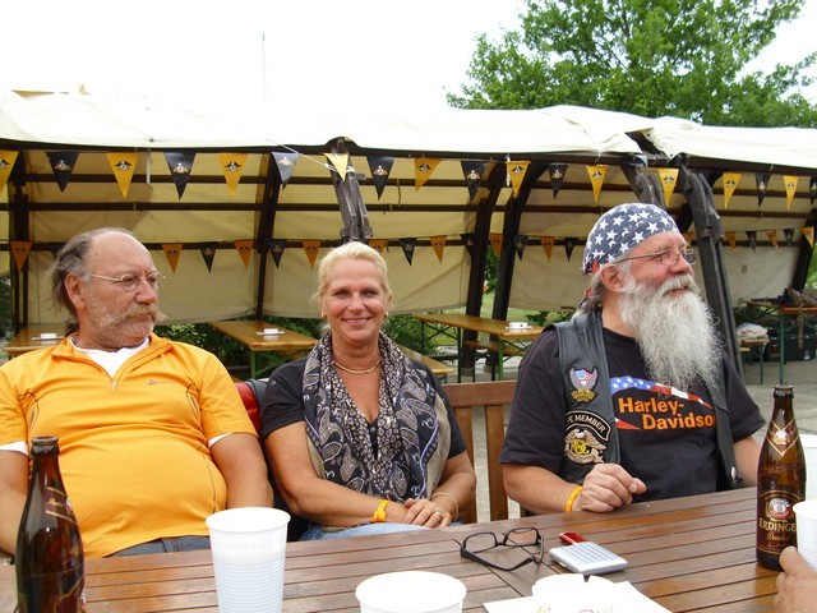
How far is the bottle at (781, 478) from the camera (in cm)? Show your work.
Edges: (783, 385), (779, 570)
Real size ~ 27.2 cm
Size in the image = sqrt((783 - 779)**2 + (570 - 385)**2) = 185 px
Focal length ~ 830 px
Distance from the camera = focal length * real size / size in the image = 830 * 27.2 / 185 = 122.0 cm
